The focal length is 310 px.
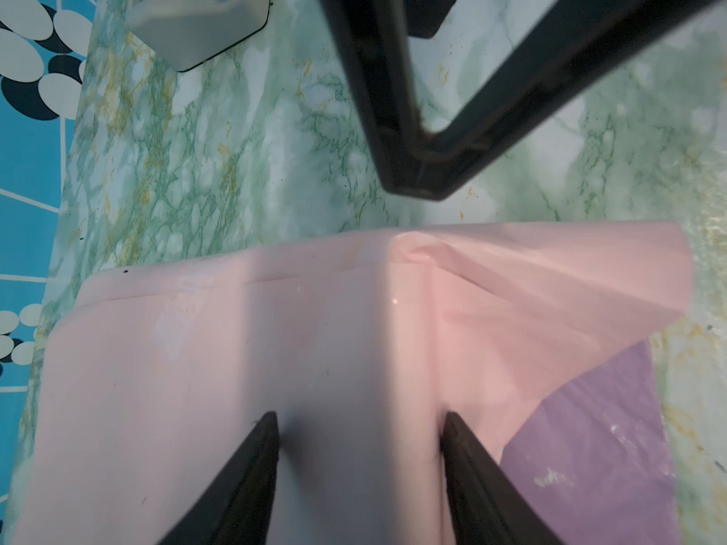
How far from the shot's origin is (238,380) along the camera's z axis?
104 millimetres

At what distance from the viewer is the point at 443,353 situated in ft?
0.310

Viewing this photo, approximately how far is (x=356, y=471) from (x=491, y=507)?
0.035 m

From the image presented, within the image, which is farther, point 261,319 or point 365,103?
point 261,319

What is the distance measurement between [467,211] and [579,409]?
0.091 metres

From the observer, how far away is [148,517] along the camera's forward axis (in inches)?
4.29

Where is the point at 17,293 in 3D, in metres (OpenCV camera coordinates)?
(-0.406, 0.023, 0.347)

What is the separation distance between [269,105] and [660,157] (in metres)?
0.229

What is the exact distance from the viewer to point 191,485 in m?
0.104

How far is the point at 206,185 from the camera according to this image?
0.243 meters

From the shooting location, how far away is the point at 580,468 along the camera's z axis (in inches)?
4.89

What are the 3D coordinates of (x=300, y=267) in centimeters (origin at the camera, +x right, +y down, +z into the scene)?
(-2.0, -0.2, 9.9)

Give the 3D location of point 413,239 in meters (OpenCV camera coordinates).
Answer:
(0.014, -0.009, 0.086)

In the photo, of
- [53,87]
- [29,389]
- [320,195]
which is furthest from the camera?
[53,87]

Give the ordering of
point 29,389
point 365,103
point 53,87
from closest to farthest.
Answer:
point 365,103 → point 29,389 → point 53,87

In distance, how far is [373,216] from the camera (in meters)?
0.176

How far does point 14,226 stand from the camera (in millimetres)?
346

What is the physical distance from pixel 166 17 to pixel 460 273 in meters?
0.301

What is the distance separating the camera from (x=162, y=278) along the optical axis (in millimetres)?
127

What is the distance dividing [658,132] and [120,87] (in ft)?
1.537

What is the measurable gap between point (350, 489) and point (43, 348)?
408 mm

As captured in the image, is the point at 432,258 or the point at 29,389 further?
the point at 29,389
